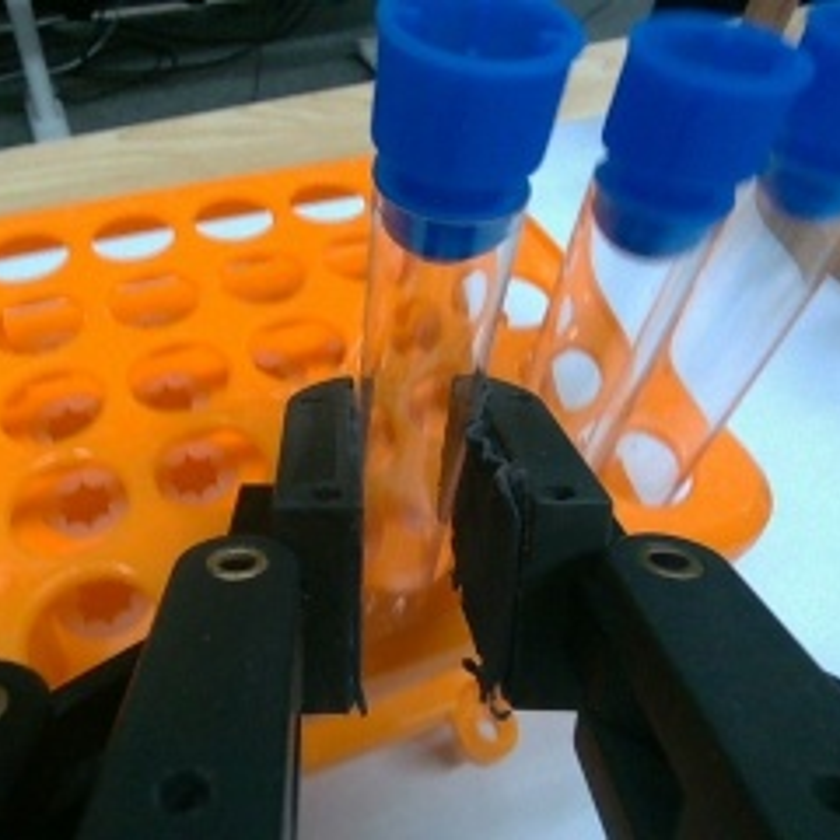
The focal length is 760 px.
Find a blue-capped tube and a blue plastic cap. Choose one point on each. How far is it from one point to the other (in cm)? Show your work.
Blue-capped tube: pixel (477, 54), depth: about 5.3 cm
Blue plastic cap: pixel (715, 78), depth: about 6.8 cm
Gap in the image plane: about 2.5 cm
Depth gap = 6.8 - 5.3 = 1.5 cm
Total distance = sqrt(gap in the image plane^2 + depth gap^2) = sqrt(2.5^2 + 1.5^2) = 2.9 cm
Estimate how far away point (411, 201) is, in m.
0.057
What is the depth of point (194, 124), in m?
0.335
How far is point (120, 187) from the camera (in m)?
0.301
